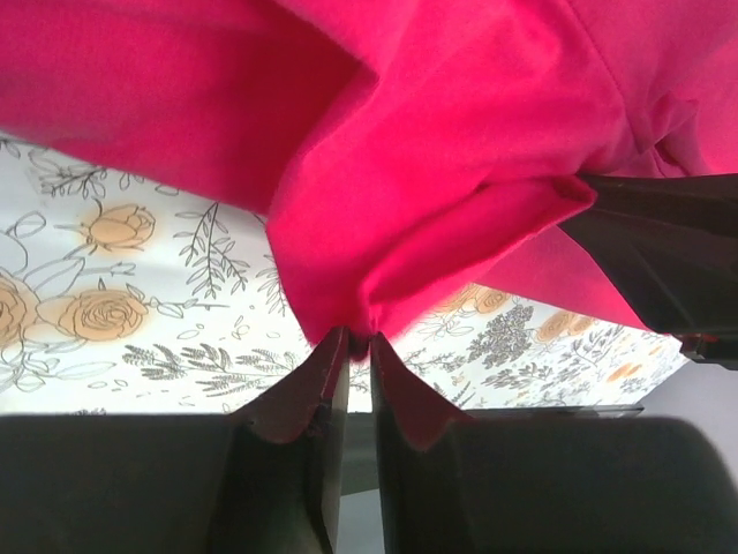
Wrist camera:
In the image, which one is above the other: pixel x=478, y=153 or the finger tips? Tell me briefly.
In the image, pixel x=478, y=153 is above the finger tips.
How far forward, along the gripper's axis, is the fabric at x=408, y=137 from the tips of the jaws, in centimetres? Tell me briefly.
Looking down the gripper's axis, the fingertips are behind the fabric at x=408, y=137 by 5.6 centimetres.
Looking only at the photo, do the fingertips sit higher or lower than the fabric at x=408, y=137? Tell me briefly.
The fingertips are lower in the photo.
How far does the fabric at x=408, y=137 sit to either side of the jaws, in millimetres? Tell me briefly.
Measured sideways from the fingers, the position of the fabric at x=408, y=137 is 18 millimetres right.
